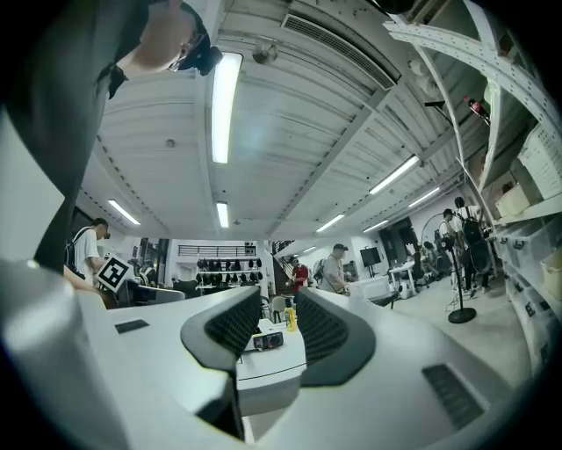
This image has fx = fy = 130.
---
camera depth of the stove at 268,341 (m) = 0.49
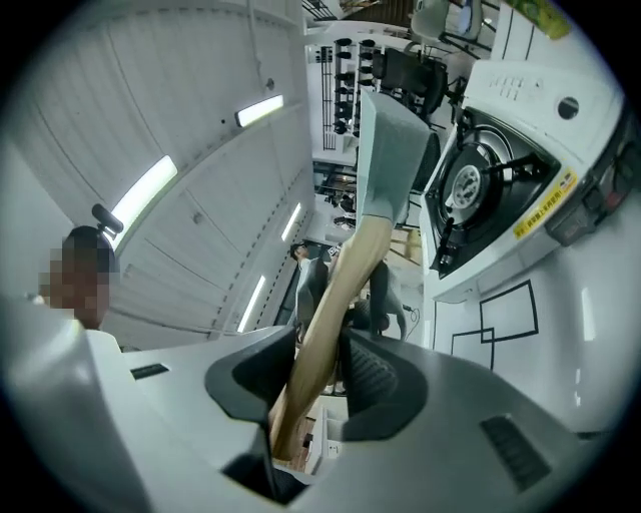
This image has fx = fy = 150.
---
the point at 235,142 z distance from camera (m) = 1.54
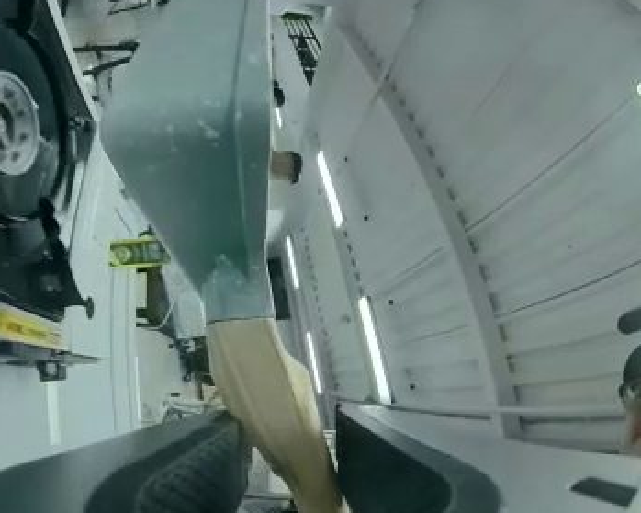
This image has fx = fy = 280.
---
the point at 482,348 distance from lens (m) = 1.85
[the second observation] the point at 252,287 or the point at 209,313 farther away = point at 252,287
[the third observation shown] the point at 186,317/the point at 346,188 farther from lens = point at 346,188
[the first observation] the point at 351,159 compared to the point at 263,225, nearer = point at 351,159
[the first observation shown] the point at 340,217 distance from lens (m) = 3.45
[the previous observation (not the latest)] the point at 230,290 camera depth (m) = 2.56
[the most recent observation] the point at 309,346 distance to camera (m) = 4.99
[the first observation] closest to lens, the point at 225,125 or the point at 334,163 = point at 225,125
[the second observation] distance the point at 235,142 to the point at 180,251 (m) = 1.55
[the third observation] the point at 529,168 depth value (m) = 1.61
